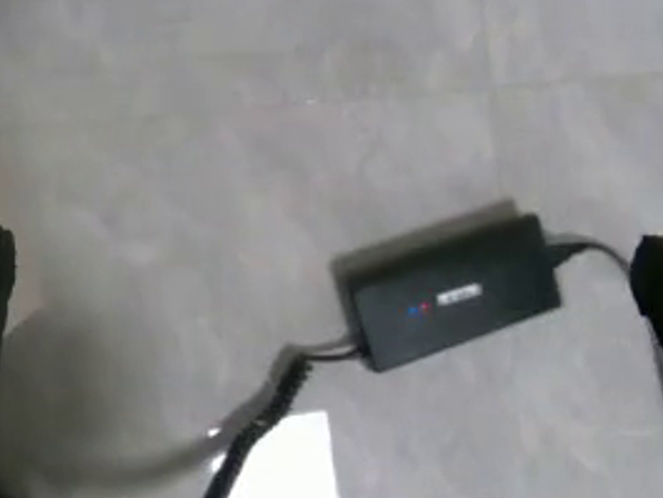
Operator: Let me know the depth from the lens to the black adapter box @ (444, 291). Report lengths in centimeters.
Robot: 79.0 cm.
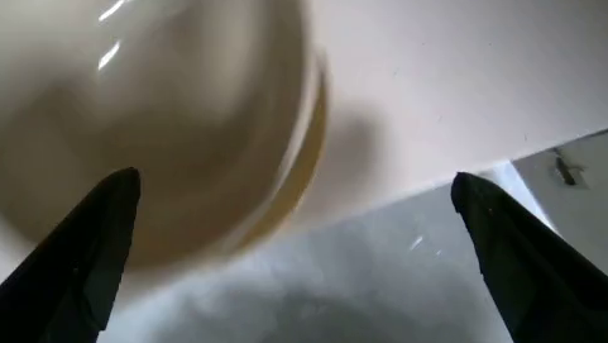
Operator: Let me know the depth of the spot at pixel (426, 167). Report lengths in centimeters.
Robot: 19.0 cm.
